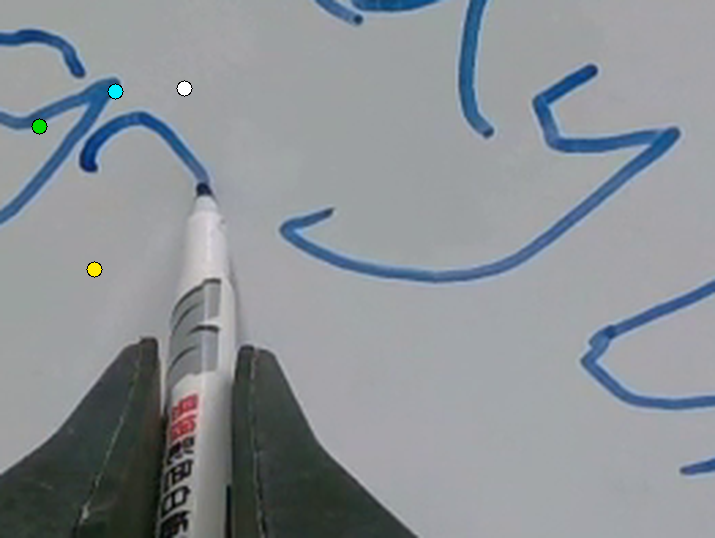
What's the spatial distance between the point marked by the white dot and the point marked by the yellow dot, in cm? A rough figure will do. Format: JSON {"estimate_cm": 4}
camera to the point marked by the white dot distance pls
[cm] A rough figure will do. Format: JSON {"estimate_cm": 19}
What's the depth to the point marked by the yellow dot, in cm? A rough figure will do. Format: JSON {"estimate_cm": 20}
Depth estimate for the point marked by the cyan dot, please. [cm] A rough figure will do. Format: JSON {"estimate_cm": 19}
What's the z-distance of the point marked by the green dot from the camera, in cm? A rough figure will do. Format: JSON {"estimate_cm": 20}
